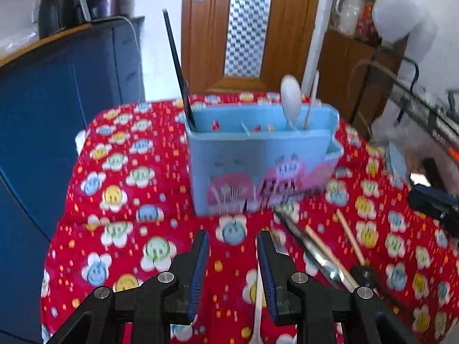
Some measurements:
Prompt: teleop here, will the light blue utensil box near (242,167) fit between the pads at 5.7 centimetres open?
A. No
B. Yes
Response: A.

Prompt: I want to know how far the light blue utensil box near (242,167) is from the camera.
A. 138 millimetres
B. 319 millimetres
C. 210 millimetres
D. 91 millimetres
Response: C.

